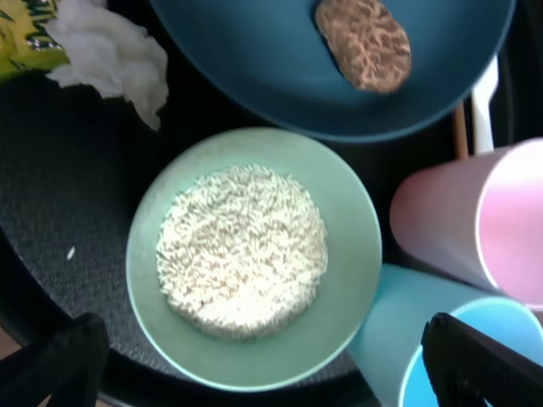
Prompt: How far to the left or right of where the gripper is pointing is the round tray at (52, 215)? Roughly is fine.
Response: For the fingers to line up with the round tray at (52, 215), the hand should shift 0.11 meters to the left.

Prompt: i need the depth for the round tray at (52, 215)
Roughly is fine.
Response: The round tray at (52, 215) sits 0.18 meters from the camera.

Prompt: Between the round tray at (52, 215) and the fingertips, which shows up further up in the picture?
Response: The round tray at (52, 215) is further up in the picture.

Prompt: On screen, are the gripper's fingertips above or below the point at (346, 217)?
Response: The gripper's fingertips appear below the point at (346, 217) in the photo.

